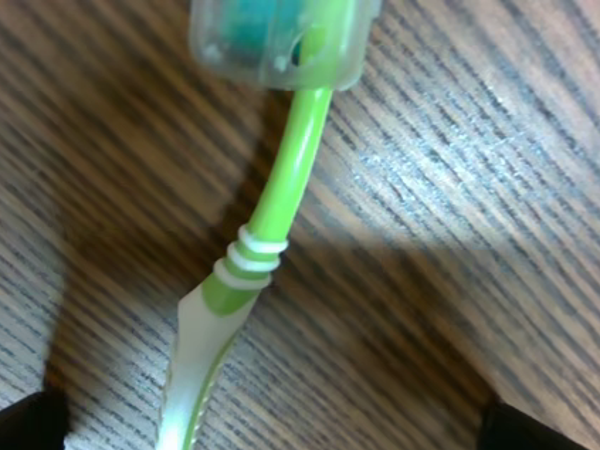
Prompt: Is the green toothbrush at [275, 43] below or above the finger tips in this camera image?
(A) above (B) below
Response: (A)

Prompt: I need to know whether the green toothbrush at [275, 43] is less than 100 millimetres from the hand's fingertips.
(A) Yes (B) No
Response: (A)

